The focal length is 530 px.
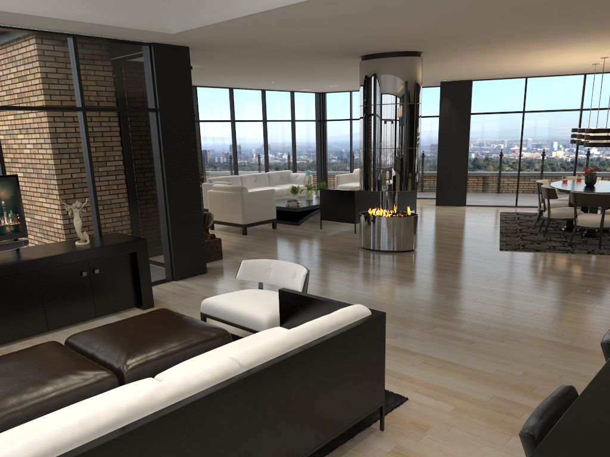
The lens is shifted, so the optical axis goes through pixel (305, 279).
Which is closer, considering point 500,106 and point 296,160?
point 500,106

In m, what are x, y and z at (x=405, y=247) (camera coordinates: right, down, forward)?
(1.46, -0.46, 7.67)

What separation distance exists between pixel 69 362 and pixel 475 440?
2.40m

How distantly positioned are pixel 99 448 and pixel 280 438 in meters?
0.92

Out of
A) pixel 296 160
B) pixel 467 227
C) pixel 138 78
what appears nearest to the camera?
pixel 138 78

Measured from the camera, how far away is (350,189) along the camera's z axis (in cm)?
914

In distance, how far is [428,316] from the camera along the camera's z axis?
5054 millimetres

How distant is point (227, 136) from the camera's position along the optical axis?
11.8 meters

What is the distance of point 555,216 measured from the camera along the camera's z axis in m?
8.28

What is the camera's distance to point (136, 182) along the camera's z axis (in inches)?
237

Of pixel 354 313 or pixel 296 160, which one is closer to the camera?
pixel 354 313

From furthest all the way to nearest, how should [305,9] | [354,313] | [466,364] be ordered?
[305,9] > [466,364] > [354,313]

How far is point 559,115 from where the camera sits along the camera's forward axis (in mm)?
11011

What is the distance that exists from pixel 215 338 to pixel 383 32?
392 cm

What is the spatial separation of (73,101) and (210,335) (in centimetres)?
333

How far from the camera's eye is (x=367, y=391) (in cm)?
294

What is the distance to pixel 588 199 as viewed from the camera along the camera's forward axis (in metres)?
7.43

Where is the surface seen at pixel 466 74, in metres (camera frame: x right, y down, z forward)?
(3.15, -3.97, 10.23)

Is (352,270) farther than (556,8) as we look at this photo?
Yes

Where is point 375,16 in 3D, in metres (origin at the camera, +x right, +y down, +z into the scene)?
(0.64, -2.39, 4.78)

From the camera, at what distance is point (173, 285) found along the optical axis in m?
6.32

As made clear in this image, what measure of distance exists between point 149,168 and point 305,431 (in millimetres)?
4461

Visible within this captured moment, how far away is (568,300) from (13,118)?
18.8 ft
